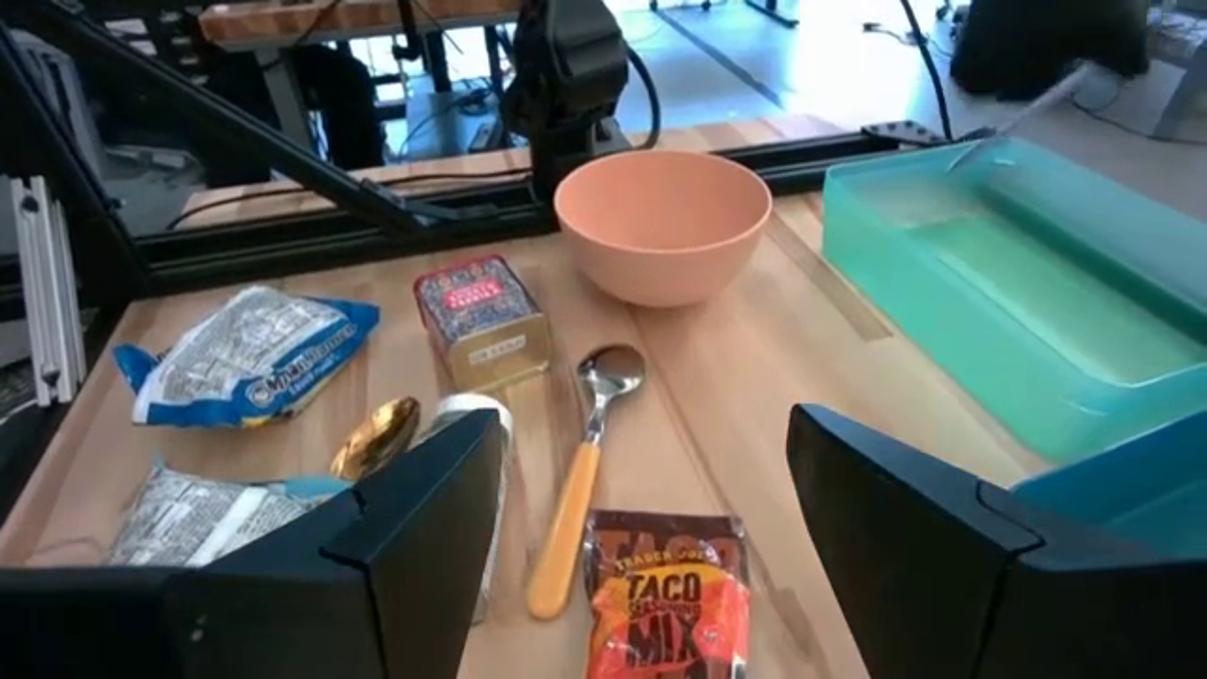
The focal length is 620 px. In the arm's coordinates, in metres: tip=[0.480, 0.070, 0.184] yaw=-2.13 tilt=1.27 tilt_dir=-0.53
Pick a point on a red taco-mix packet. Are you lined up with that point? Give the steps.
Red taco-mix packet: pixel (651, 574)
Spot straight below the gripper: below the picture
Offset right in the picture ≈ -0.005 m
Offset up in the picture ≈ 0.082 m
Picture right, in the arm's axes = (cos(yaw), sin(yaw)) = (cos(-2.13), sin(-2.13)) = (-0.531, -0.848)
Picture up, in the arm's axes = (-sin(yaw), cos(yaw)) = (0.848, -0.531)
Move = offset right · picture right + offset up · picture up = -0.005 · (-0.531, -0.848) + 0.082 · (0.848, -0.531) = (0.072, -0.039) m
Target = tip + move = (0.480, 0.070) + (0.072, -0.039) = (0.552, 0.031) m
Distance to move = √(0.072² + (-0.039)²) = 0.082 m
Lined up (within 0.02 m)? 0.082 ≥ 0.02, so no
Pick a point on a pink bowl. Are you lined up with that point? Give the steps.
Pink bowl: pixel (664, 217)
Spot straight below the gripper: below the picture
Offset right in the picture ≈ 0.024 m
Offset up in the picture ≈ 0.374 m
Picture right, in the arm's axes = (cos(yaw), sin(yaw)) = (cos(-2.13), sin(-2.13)) = (-0.531, -0.848)
Picture up, in the arm's axes = (-sin(yaw), cos(yaw)) = (0.848, -0.531)
Move = offset right · picture right + offset up · picture up = 0.024 · (-0.531, -0.848) + 0.374 · (0.848, -0.531) = (0.304, -0.219) m
Target = tip + move = (0.480, 0.070) + (0.304, -0.219) = (0.784, -0.149) m
Distance to move = √(0.304² + (-0.219)²) = 0.375 m
Lined up (within 0.02 m)? 0.375 ≥ 0.02, so no
